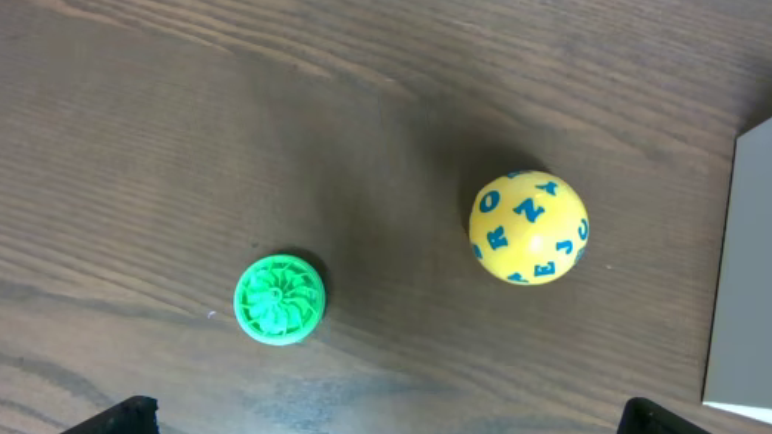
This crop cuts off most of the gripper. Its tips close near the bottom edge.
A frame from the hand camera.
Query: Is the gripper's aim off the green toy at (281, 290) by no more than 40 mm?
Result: Nope.
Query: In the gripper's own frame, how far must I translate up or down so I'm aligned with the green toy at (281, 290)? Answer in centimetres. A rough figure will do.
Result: 7 cm down.
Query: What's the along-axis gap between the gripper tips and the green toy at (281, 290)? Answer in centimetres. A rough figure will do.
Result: Around 17 cm.
